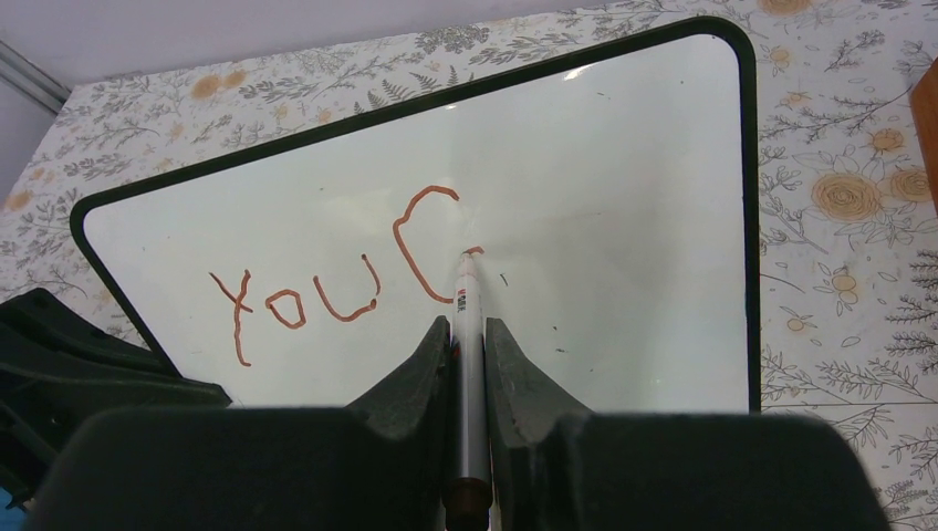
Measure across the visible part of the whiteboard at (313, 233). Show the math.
Real span ≈ 29.6 cm
Edges: (79, 241), (744, 219)
Span in pixels = sqrt((744 - 79)^2 + (241 - 219)^2) = 665 px
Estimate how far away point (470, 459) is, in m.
0.087
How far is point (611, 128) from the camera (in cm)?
18.6
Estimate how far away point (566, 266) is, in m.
0.214
